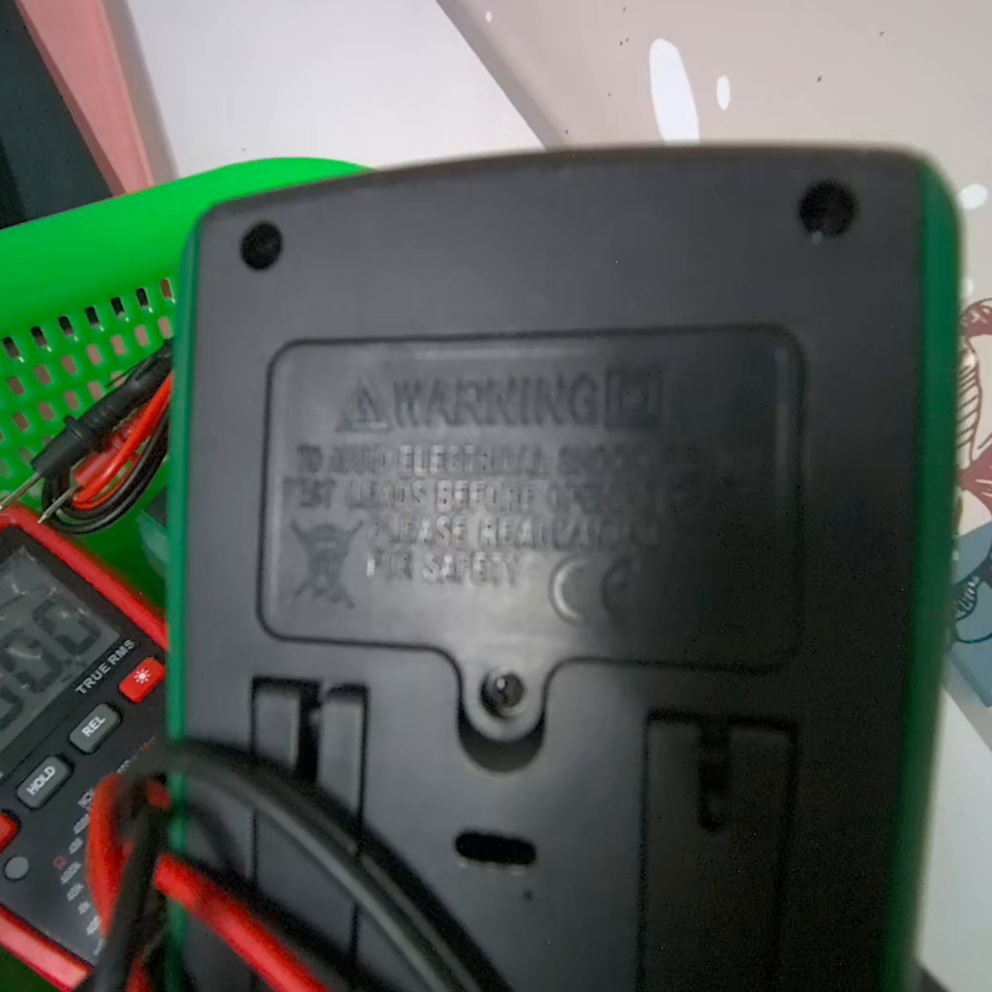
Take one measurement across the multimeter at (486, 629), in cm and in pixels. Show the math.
Physical size ≈ 7.9 cm
Opposite edges: (170, 620), (943, 643)
Size in pixels = √((943 - 170)² + (643 - 620)²) = 773 px
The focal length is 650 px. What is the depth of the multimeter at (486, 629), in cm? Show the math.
Distance from the camera = focal length · physical size / size in pixels = 650 · 7.9 / 773 = 6.6 cm
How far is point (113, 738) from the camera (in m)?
0.17
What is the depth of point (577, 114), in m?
0.43
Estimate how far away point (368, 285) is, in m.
0.07
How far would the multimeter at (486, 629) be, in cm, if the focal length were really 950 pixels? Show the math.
Distance from the camera = focal length · physical size / size in pixels = 950 · 7.9 / 773 = 9.7 cm
